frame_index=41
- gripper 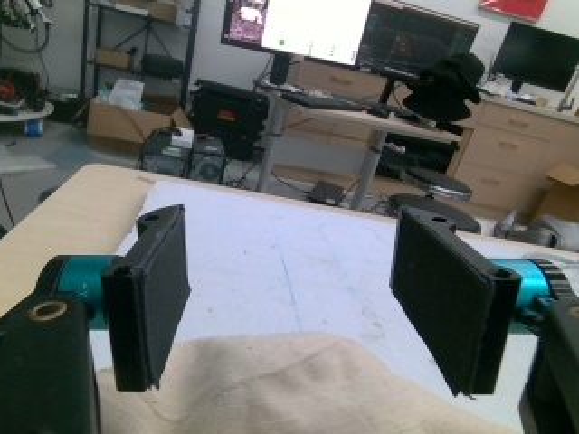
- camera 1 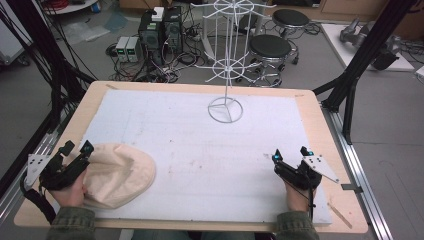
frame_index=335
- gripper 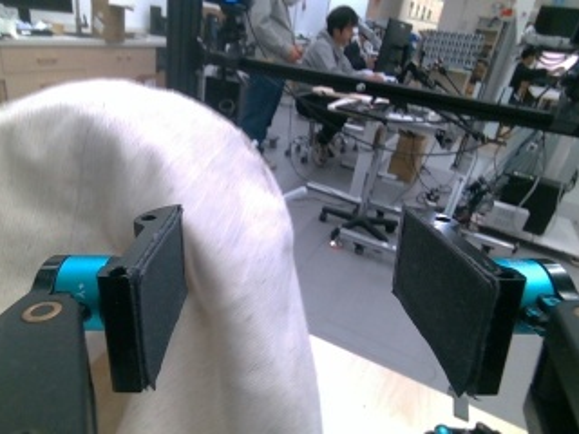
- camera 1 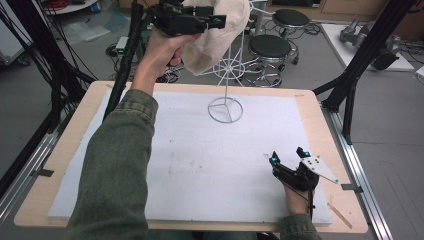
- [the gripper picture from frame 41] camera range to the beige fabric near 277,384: 4.7in.
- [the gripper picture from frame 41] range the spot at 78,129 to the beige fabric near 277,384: 122.0in.
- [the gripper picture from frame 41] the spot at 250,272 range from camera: 11.9in.
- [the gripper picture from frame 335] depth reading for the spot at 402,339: 69.5in.
